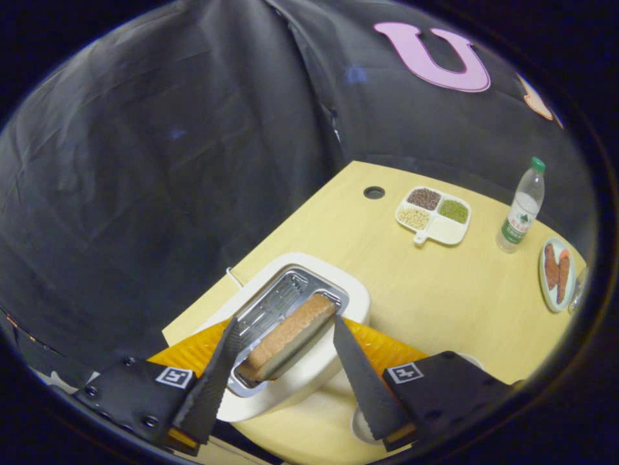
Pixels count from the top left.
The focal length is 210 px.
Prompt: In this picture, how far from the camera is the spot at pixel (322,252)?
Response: 41.0 cm.

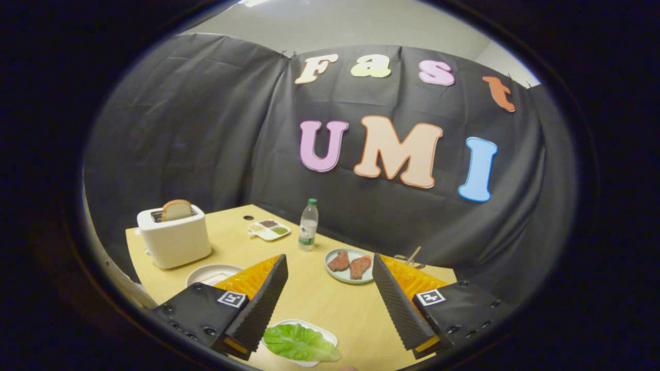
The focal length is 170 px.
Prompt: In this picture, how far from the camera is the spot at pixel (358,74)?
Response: 69.1 cm.

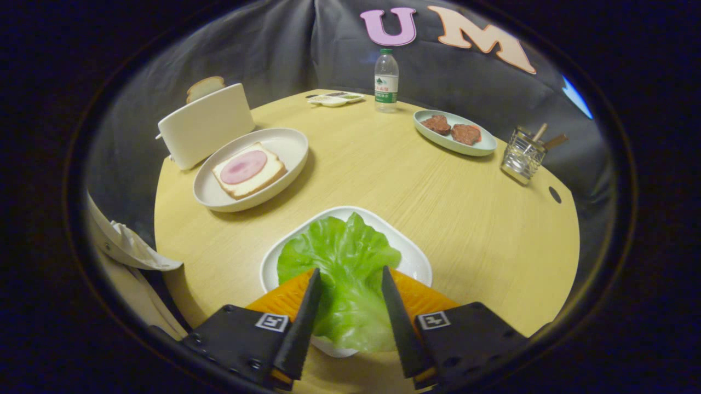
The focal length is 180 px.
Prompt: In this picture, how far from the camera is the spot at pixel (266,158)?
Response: 24.4 cm.

